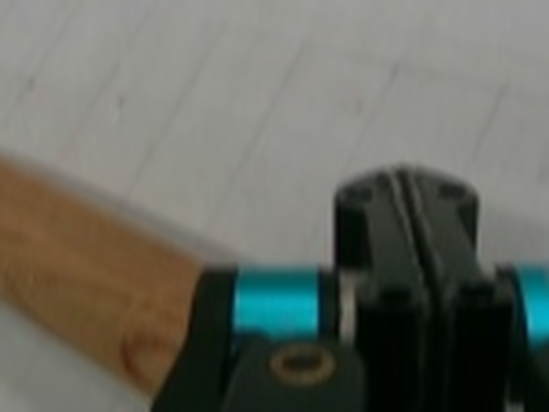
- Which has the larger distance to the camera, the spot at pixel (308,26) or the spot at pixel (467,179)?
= spot at pixel (308,26)
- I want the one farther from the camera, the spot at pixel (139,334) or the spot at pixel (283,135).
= spot at pixel (283,135)
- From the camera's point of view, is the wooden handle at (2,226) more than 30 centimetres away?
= Nope
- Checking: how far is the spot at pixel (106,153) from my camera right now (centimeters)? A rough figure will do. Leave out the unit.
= 15
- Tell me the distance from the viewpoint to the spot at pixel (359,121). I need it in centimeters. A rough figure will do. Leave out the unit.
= 13
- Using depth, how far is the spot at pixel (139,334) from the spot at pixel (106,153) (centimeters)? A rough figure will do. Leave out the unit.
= 6
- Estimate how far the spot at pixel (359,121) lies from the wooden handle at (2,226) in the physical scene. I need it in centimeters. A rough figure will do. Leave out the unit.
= 7
